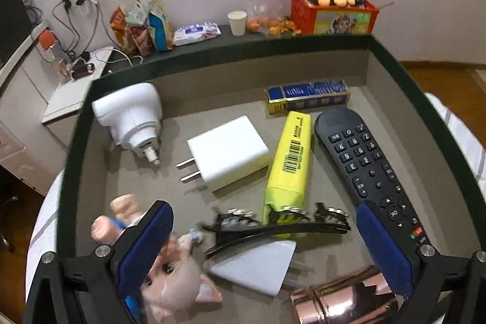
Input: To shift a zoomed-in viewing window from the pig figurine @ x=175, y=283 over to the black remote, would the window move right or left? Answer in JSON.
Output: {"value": "right"}
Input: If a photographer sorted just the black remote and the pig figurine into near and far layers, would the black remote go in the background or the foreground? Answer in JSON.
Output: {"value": "the background"}
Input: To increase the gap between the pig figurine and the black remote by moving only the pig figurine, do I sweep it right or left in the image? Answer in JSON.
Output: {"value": "left"}
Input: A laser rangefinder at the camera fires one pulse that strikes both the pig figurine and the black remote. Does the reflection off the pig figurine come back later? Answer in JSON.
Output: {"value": "no"}
